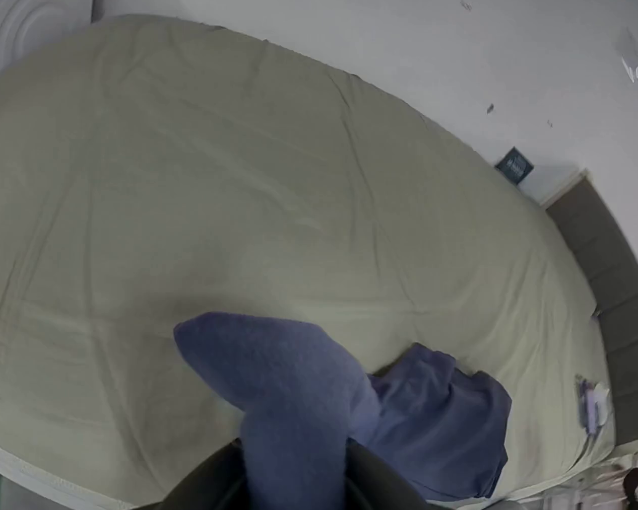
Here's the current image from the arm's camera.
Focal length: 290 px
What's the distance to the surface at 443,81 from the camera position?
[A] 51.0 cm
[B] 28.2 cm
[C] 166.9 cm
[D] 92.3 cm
[D] 92.3 cm
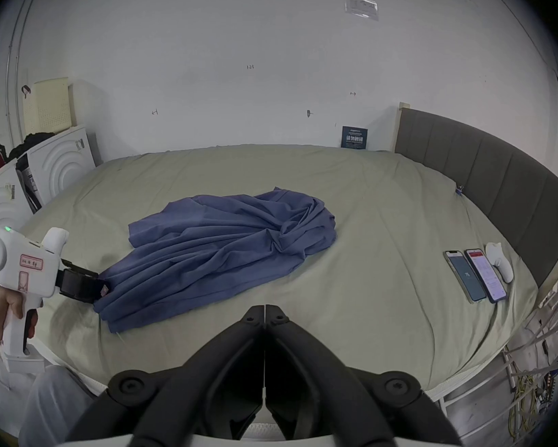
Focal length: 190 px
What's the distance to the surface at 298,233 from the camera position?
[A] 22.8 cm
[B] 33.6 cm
[B] 33.6 cm
